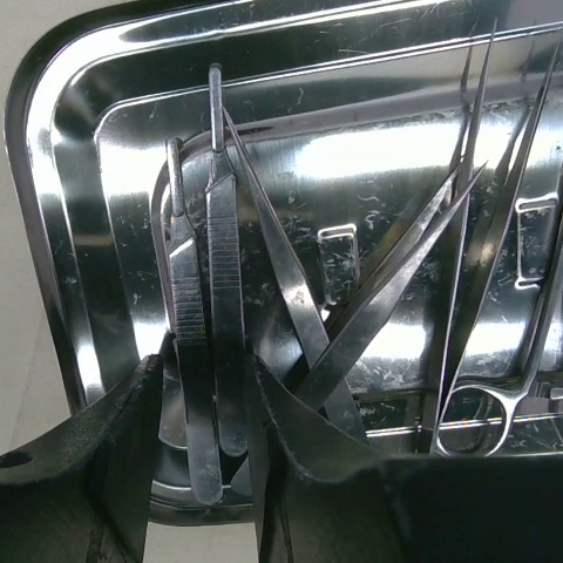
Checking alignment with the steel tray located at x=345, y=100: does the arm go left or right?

Right.

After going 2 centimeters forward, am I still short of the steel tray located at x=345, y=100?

Yep.

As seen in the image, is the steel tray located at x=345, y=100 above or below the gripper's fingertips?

Above.

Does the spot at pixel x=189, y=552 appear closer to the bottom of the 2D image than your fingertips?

Yep.

